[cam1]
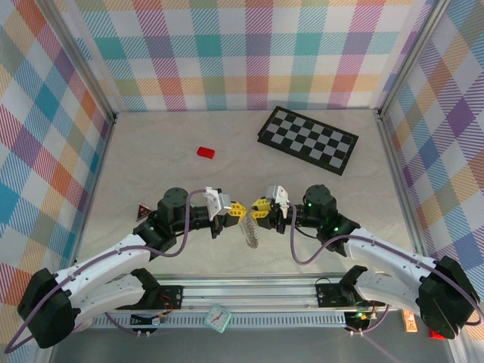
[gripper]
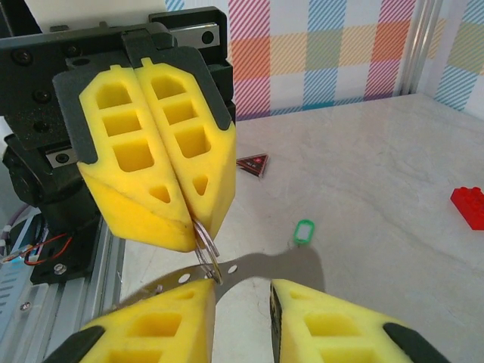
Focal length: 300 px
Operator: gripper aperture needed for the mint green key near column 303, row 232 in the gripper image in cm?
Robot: 2.3 centimetres.
